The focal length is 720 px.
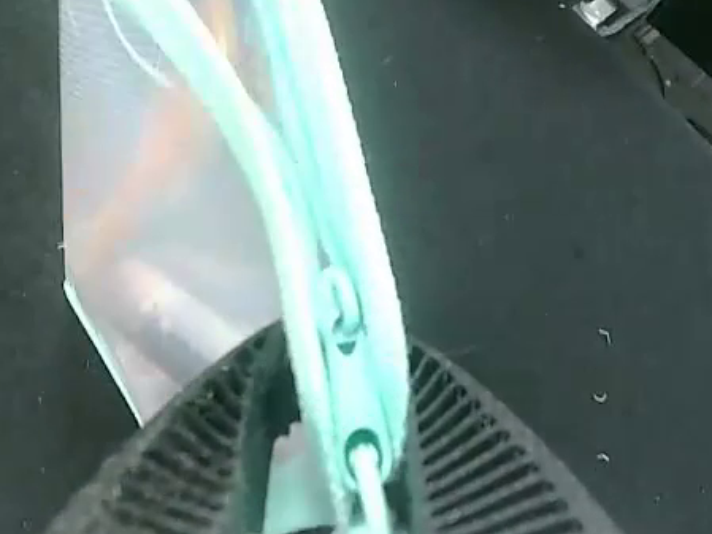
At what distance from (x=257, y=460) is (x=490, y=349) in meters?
0.251

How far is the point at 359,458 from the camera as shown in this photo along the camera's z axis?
0.373ft

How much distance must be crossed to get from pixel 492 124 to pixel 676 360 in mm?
159

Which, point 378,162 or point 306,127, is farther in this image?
point 378,162

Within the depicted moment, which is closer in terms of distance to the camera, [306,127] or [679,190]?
[306,127]

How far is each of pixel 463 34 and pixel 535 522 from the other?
1.227 feet

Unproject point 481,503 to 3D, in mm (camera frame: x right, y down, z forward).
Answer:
(16, 30, 91)

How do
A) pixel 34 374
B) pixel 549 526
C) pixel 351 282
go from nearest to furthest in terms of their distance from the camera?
pixel 549 526
pixel 351 282
pixel 34 374

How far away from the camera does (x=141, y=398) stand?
282 mm

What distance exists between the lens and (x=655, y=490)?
33.7cm

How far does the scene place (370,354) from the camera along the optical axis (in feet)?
0.383

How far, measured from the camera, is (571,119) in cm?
41.6

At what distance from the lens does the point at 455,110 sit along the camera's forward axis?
0.394 m

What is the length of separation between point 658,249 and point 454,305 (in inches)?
5.28

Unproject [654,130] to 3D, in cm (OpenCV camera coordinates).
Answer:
(18.2, -8.3, 43.2)

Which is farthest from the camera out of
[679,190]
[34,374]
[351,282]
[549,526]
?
[679,190]

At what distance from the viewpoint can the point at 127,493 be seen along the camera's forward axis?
0.091 m

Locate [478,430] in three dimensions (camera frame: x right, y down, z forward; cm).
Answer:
(1.8, 2.4, 10.4)

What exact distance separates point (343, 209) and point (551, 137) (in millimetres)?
318

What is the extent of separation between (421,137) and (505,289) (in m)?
0.093

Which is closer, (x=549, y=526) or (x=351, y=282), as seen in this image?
(x=549, y=526)

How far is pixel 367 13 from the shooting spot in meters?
0.404

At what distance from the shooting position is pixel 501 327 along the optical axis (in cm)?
34.8
